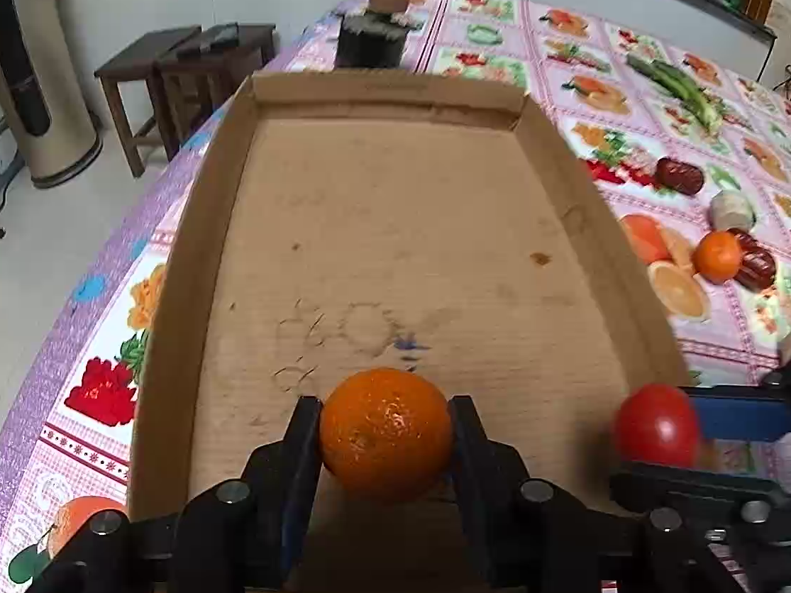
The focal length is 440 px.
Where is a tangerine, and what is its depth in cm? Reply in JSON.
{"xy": [383, 425], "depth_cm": 10.1}
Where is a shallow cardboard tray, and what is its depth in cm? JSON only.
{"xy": [418, 223], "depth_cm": 23.5}
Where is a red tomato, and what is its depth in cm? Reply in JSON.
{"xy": [655, 421], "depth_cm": 10.5}
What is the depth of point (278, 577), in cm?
6.5
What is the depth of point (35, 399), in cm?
15.9
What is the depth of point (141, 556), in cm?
6.3
